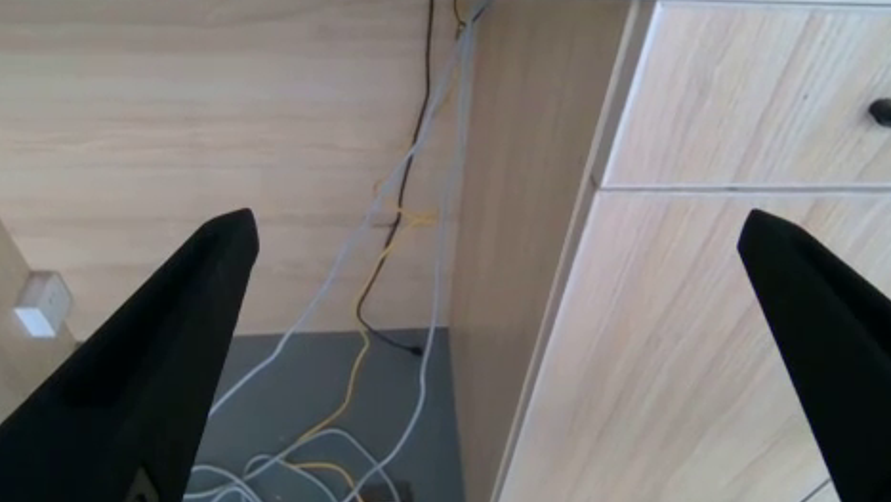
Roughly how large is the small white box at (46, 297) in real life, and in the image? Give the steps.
Physical size ≈ 10.8 cm
Endpoints: (30, 335), (57, 274)
Size in the image = sqrt((57 - 30)^2 + (335 - 274)^2) = 67 px
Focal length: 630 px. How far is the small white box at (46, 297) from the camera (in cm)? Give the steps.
Distance from the camera = focal length * physical size / size in the image = 630 * 10.8 / 67 = 101.6 cm
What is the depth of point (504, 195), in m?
0.670
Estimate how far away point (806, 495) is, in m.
0.885
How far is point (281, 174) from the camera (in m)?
0.988
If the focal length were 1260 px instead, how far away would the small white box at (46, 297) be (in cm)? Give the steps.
Distance from the camera = focal length * physical size / size in the image = 1260 * 10.8 / 67 = 203.1 cm
